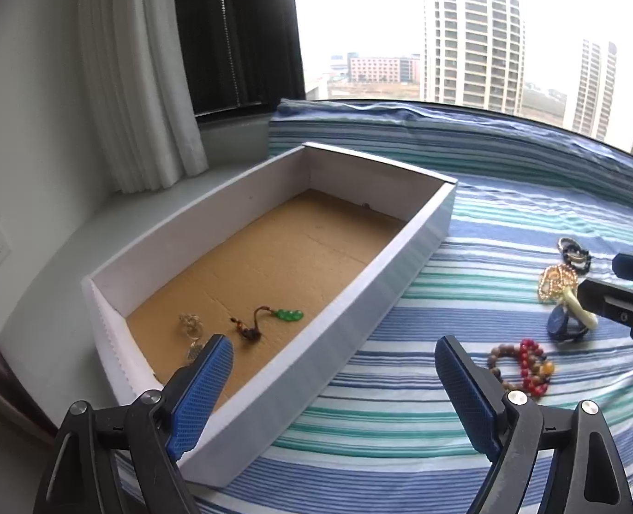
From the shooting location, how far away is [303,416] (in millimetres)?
256

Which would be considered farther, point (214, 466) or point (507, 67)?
point (507, 67)

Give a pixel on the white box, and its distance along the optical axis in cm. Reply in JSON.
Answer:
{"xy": [372, 288], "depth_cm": 26.2}

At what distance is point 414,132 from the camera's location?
0.605m

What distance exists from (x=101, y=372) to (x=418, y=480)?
42.6 cm

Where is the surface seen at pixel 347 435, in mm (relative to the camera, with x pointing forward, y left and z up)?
(235, -28, -173)

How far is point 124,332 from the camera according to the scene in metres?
0.317

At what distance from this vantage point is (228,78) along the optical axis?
0.739m

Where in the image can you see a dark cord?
[251,333]

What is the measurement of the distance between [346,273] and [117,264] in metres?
0.336

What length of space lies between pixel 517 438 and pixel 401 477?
21.5 centimetres

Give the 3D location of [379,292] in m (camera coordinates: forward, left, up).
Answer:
(0.285, -0.065, -0.036)

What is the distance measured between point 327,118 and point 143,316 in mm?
588

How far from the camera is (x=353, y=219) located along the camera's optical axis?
0.496 meters

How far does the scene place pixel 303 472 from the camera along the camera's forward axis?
210 mm

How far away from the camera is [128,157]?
68.0 cm

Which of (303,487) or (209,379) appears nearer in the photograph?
(209,379)

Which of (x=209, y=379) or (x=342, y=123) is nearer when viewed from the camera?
(x=209, y=379)

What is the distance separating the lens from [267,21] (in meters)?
0.590
